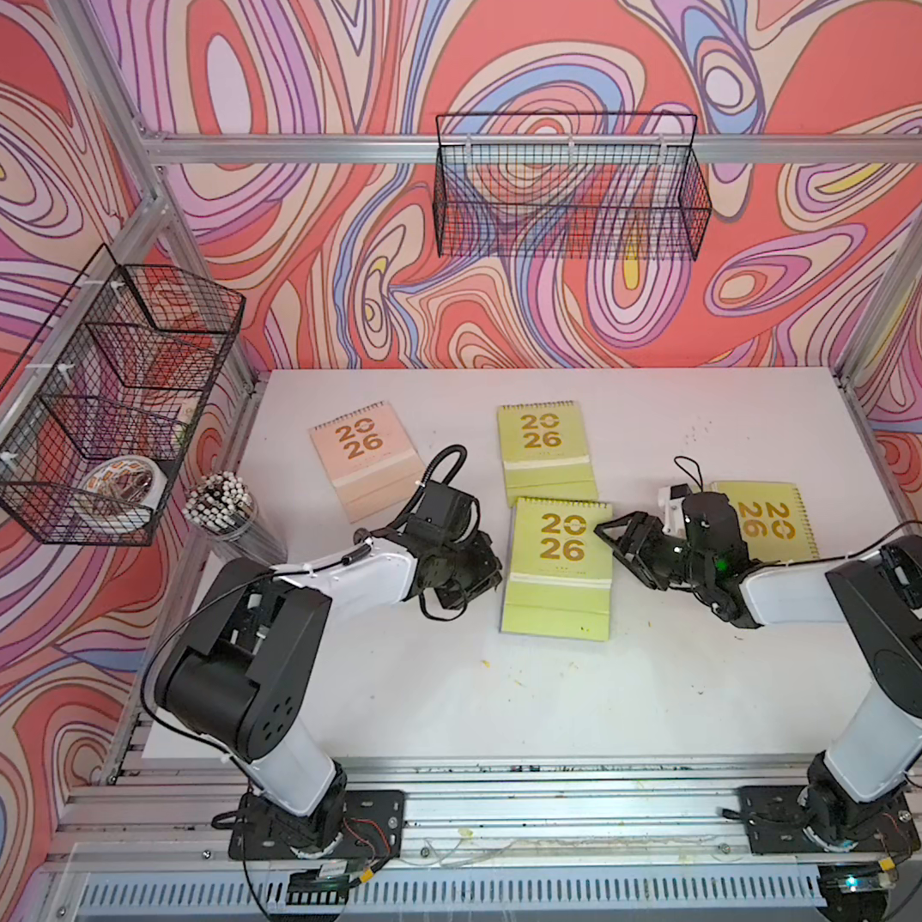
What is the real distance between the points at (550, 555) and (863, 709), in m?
0.450
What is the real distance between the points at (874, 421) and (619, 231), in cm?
62.1
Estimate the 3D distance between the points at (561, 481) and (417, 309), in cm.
41.3
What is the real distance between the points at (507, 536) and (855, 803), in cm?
54.5
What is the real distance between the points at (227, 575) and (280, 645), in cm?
7.4
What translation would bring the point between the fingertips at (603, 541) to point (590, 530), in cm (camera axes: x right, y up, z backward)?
-2.0, 1.5, -1.0
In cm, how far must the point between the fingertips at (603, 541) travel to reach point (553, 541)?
7.6
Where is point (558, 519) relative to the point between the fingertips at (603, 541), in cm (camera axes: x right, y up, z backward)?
-6.7, 2.9, -2.4
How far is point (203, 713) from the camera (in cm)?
45.9
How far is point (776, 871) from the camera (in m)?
0.724
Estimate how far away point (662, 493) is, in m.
0.929
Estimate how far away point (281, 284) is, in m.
1.104
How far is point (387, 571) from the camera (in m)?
0.620
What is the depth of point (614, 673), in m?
0.871
